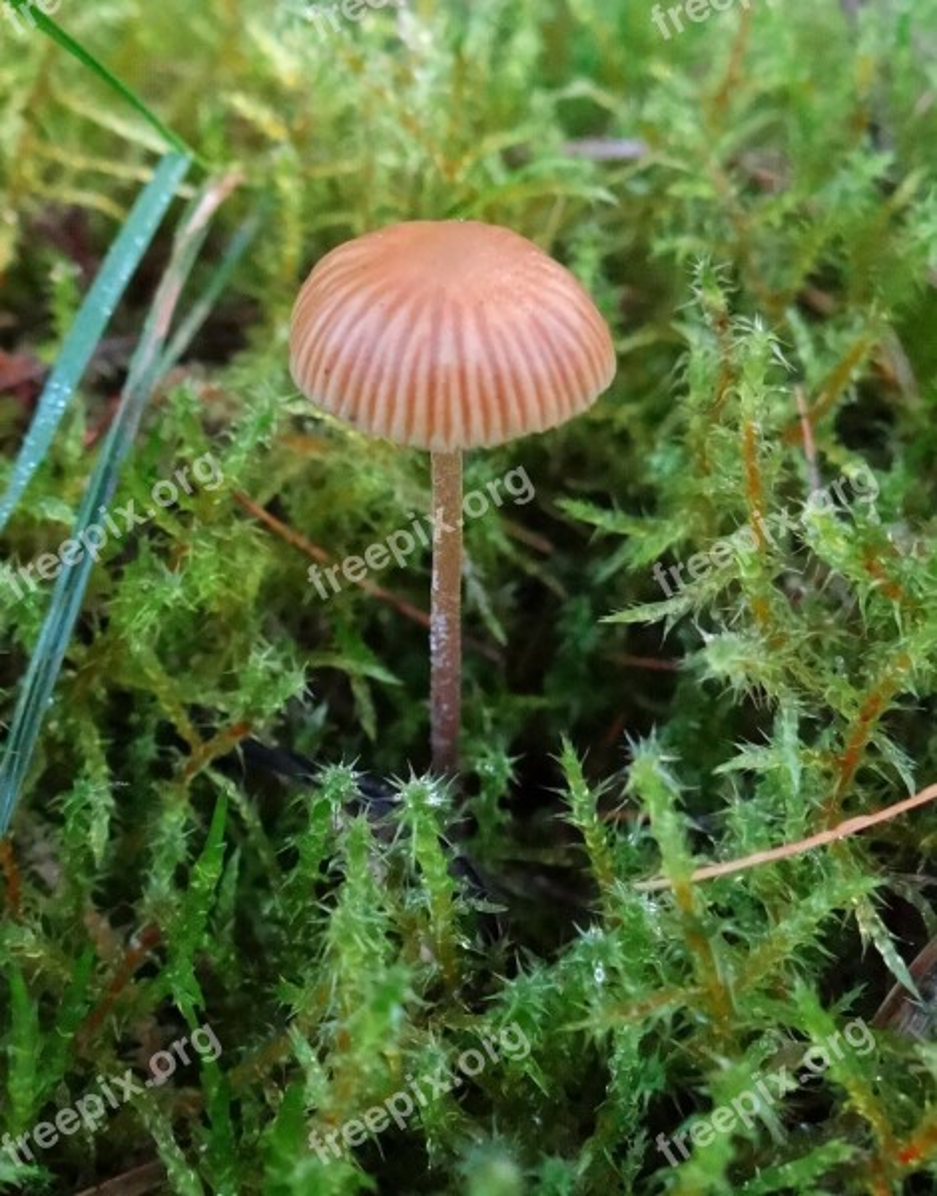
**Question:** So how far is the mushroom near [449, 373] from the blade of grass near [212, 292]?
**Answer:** Somewhere around 36 millimetres.

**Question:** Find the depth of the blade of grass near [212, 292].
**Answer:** Around 114 millimetres.

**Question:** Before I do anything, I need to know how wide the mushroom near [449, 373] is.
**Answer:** It's about 16 millimetres across.

